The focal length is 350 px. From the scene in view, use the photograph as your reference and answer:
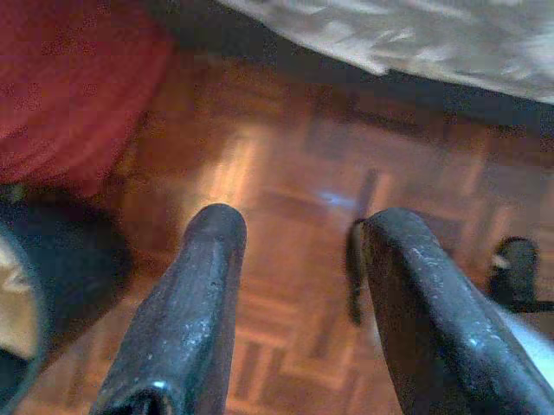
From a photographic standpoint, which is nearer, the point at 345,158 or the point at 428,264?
the point at 428,264

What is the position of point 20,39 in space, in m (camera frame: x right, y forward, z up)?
(-0.259, 0.337, 0.170)

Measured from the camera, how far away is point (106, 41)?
42.2 centimetres

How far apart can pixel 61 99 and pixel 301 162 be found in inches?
15.37

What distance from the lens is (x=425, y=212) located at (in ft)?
2.144

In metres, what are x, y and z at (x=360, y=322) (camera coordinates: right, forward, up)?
(0.153, 0.676, -0.220)

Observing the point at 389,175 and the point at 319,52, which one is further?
the point at 389,175

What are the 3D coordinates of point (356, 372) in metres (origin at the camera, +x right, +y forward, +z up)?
(0.147, 0.687, -0.322)

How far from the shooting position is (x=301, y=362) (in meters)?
0.691

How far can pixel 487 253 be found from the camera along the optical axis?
652 mm

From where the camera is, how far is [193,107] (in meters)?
0.651

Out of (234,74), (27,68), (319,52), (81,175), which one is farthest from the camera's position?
(234,74)

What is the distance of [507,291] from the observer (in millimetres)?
646

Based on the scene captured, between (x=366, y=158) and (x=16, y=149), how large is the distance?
53.3 cm

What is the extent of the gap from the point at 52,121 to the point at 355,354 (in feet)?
2.094

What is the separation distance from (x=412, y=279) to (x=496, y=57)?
0.376m

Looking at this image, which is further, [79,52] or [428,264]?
[79,52]

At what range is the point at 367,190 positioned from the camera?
0.654 m

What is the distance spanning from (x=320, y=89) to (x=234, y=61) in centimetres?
16.7

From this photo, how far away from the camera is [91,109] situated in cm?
46.6

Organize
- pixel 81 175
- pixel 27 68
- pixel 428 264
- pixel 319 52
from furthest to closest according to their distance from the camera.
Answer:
pixel 81 175
pixel 319 52
pixel 27 68
pixel 428 264

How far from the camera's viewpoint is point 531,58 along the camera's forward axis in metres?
0.330

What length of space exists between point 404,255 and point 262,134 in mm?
601
